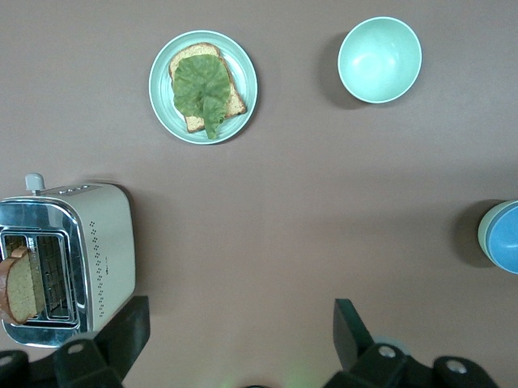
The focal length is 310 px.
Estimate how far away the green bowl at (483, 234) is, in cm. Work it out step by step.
True size ≈ 11.1 cm
Edge pixels: (497, 204), (497, 266)
Size in the image = 266 - 204 = 62 px
Depth = focal length × true size / size in the image = 310 × 11.1 / 62 = 55.5 cm
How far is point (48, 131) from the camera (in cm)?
62.2
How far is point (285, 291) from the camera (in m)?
0.65
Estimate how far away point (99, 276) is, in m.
0.52
